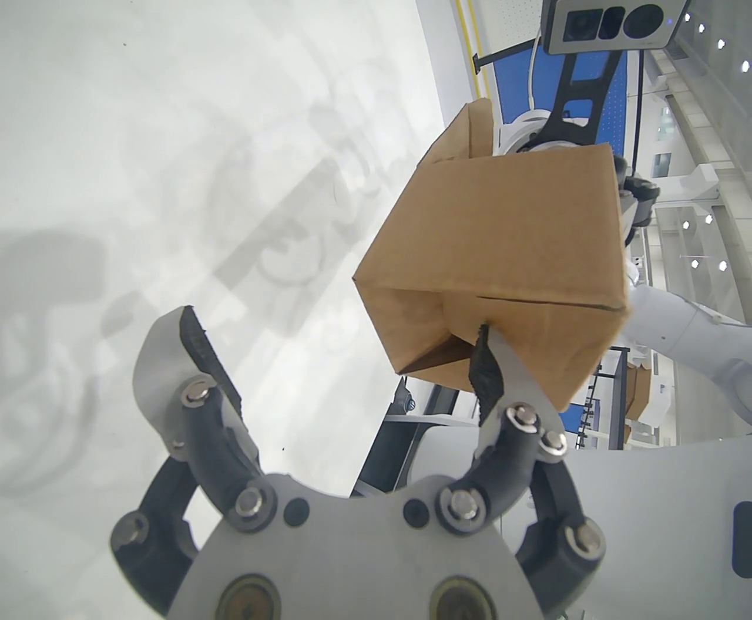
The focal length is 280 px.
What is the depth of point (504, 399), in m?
0.087
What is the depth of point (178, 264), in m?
0.184
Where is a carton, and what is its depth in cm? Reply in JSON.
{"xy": [511, 234], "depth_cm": 9.9}
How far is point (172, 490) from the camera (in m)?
0.073
